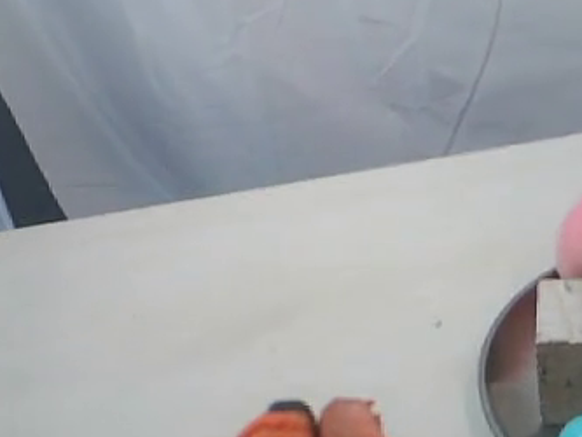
Prompt: Let me know how far beyond the surface at (x=574, y=397) the surface at (x=14, y=219) sits along the viewing direction. Give it in centimetres. Number only.
Response: 67.5

Prompt: Let me know how far beyond the surface at (x=16, y=359) the surface at (x=567, y=117) sits along the viewing direction. Give it in centimetres. Number only.
Response: 30.7

Prompt: Let me know how far beyond the surface at (x=427, y=343) the surface at (x=44, y=339) sits along the viewing direction. Give it in centimetres. Number only.
Response: 7.3

Prompt: Tell me how far it is between the surface at (x=427, y=343) and the surface at (x=44, y=339). Give it in centimetres. Number only.
Response: 24.2

Prompt: What's the depth to the surface at (x=238, y=296), in centimetres? Number only.
Response: 55.6

Prompt: how far is it the surface at (x=16, y=359) to the surface at (x=574, y=397)
Give it in centimetres. Number only.
Response: 33.1

Prompt: How far off is the surface at (x=14, y=219) from the surface at (x=567, y=117), in centimetres? Number only.
Response: 65.4

